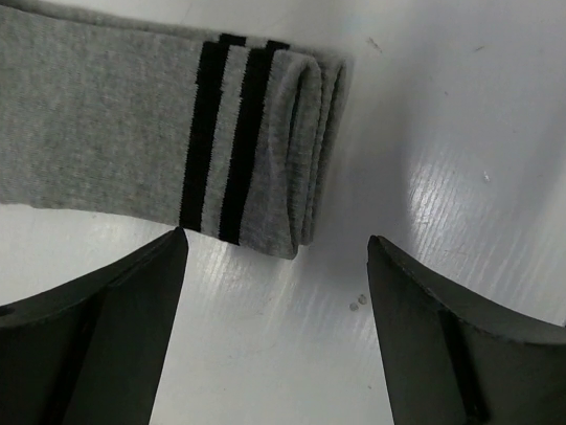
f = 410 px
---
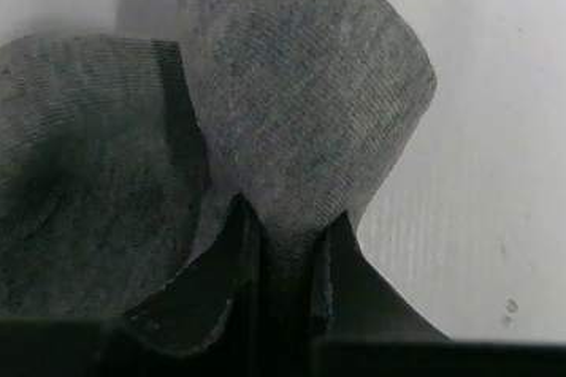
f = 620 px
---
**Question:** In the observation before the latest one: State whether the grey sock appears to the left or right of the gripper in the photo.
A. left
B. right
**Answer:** A

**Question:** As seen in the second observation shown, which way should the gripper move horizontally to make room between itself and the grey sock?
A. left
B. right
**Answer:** B

